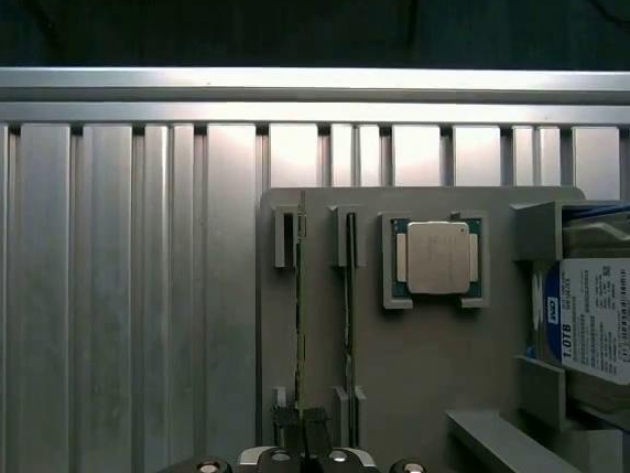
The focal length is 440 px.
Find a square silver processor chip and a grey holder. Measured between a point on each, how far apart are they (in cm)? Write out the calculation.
Square silver processor chip: pixel (436, 258), depth ≈ 25.6 cm
Grey holder: pixel (412, 364), depth ≈ 26.8 cm
Difference across the image ≈ 6.6 cm
Depth difference = 26.8 - 25.6 = 1.2 cm
Total distance = sqrt(difference across the image^2 + depth difference^2) = sqrt(6.6^2 + 1.2^2) = 6.7 cm
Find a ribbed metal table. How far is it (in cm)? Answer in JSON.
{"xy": [94, 298], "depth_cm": 27.4}
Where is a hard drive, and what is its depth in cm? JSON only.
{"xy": [594, 320], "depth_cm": 21.4}
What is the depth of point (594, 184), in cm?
28.1
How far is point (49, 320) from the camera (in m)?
0.273
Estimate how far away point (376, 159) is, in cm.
28.0
